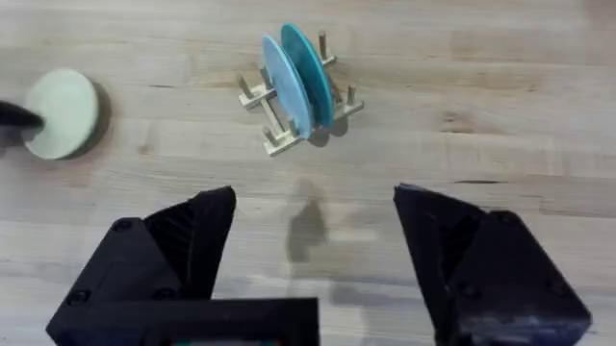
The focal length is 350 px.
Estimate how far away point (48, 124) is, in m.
0.447
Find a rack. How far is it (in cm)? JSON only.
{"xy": [275, 116], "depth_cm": 42.9}
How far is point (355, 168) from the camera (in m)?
0.418
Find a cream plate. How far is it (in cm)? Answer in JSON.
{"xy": [63, 111], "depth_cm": 45.0}
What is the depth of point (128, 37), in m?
0.465
